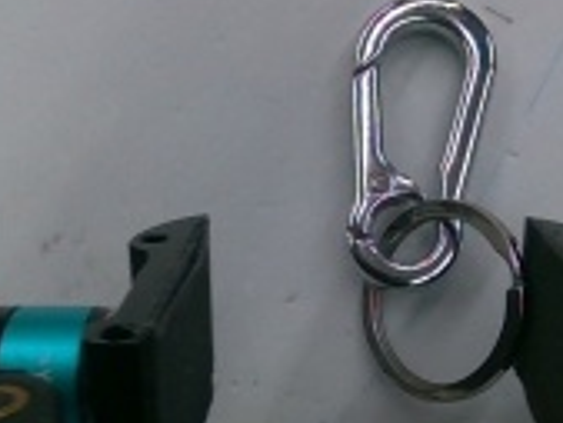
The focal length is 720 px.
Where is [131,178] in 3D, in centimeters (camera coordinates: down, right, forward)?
(-0.6, -2.6, 12.5)

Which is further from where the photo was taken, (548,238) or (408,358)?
(408,358)

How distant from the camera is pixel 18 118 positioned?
0.130m

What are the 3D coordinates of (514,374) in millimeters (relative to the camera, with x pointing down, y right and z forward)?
(26, 37, 112)

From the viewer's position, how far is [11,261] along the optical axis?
0.413 ft

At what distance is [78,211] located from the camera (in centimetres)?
12.6

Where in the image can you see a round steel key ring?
(444, 298)

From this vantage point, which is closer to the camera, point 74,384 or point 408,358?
point 74,384

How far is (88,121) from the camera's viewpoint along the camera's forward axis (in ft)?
0.420

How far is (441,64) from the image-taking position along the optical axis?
12.1cm

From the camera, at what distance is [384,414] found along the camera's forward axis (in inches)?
4.49

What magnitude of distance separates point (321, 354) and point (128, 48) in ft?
0.207

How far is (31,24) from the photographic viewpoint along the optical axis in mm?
132

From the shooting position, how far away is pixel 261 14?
0.127 metres

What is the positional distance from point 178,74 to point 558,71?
2.52 inches

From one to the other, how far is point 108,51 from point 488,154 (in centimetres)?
6.8

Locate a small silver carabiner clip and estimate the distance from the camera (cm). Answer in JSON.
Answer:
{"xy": [414, 141], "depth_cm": 12.0}
